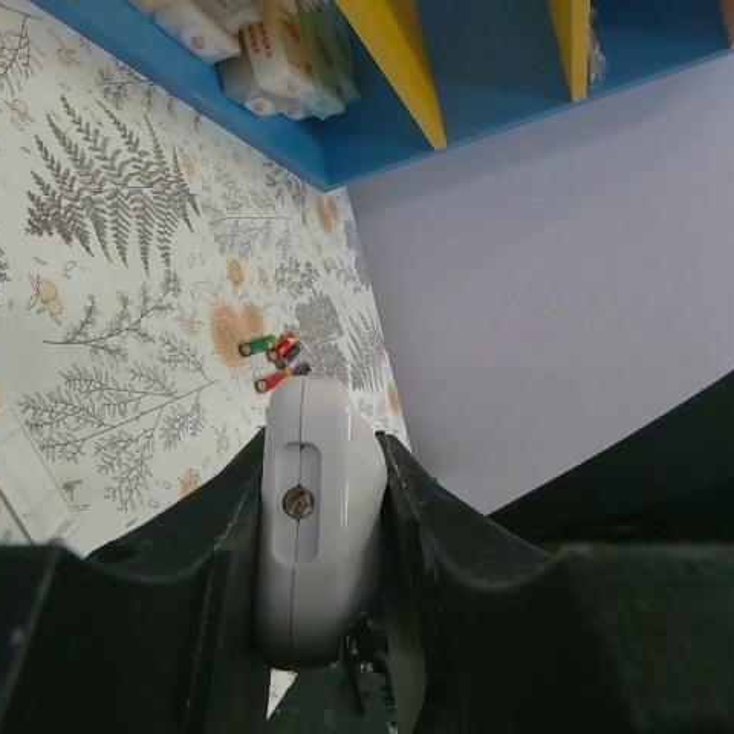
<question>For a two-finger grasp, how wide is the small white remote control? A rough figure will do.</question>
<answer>2cm</answer>
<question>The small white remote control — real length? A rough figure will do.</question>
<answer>5cm</answer>
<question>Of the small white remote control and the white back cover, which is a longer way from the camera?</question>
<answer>the white back cover</answer>
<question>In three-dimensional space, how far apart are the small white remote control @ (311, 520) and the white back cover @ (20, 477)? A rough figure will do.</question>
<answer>19cm</answer>
